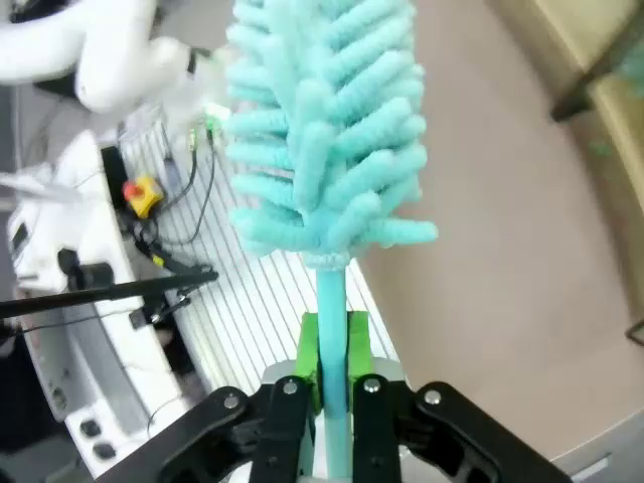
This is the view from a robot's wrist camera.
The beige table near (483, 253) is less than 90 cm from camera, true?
yes
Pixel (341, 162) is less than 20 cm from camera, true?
yes
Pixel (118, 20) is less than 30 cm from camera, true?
no
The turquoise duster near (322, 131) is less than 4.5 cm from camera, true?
no
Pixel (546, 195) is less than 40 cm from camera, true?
no
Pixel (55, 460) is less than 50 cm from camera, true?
no
